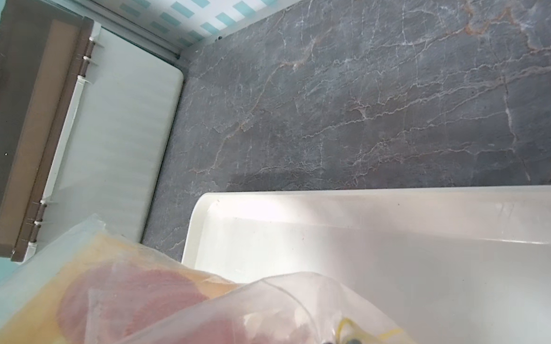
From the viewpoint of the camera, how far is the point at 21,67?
48.6 cm

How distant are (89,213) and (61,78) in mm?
178

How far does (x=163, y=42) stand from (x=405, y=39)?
23.17 inches

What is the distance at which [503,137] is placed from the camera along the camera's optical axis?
0.146m

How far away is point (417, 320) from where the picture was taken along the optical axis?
155 mm

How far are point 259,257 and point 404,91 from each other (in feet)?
0.585

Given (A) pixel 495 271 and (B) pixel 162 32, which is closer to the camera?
(A) pixel 495 271

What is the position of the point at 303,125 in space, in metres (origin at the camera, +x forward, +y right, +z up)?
(0.290, 0.028, 0.039)

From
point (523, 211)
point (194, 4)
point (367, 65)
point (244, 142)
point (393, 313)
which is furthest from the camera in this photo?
point (194, 4)

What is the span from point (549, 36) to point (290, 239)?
20.8cm

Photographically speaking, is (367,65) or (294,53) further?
(294,53)

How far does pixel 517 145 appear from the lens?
0.139 meters

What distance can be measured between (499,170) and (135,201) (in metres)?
0.532

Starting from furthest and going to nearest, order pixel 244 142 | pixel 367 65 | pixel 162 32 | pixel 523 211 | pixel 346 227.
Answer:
pixel 162 32, pixel 244 142, pixel 367 65, pixel 346 227, pixel 523 211

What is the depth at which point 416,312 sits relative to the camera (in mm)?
157

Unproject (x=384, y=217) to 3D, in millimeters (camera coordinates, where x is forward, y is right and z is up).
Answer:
(188, 69, -27)

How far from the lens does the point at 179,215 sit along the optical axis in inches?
18.54

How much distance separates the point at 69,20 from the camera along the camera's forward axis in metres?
0.504

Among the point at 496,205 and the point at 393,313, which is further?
the point at 393,313

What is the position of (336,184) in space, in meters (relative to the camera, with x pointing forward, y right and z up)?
(0.236, 0.048, -0.009)

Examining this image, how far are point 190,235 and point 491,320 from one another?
0.303m

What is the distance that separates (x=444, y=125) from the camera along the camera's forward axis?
176 mm

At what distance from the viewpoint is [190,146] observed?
504mm
